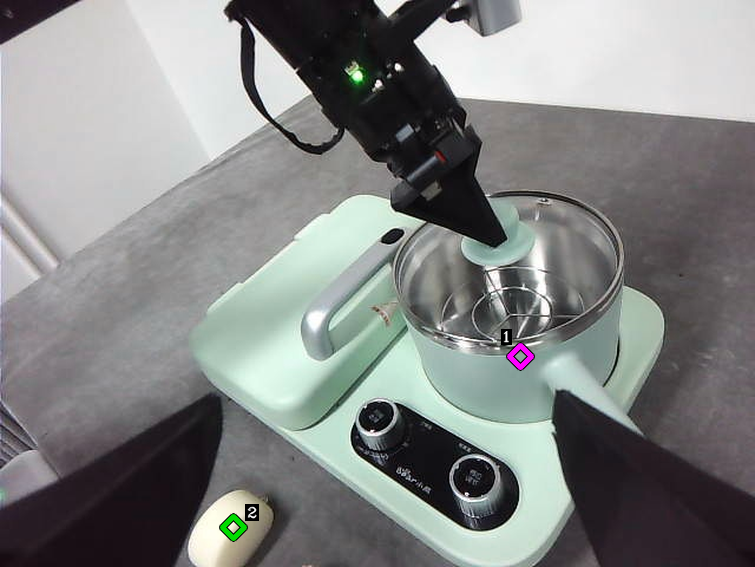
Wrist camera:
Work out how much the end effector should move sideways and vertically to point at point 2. Left: 11.4 centimeters, then down: 23.9 centimeters
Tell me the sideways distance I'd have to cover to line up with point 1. Right: 8.1 centimeters
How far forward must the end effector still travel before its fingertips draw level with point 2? 19.8 centimeters
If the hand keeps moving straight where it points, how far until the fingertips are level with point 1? 18.2 centimeters
